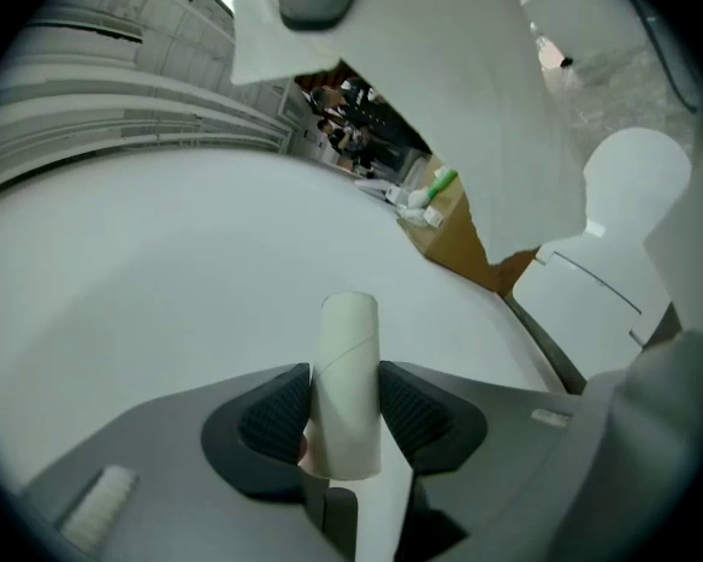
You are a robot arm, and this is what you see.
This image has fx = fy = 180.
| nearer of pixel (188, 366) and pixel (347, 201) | pixel (188, 366) |
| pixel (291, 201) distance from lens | 71.0 cm |
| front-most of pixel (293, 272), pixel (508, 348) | pixel (293, 272) |
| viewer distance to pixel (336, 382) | 9.3 cm |
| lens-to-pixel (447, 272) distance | 82.3 cm |
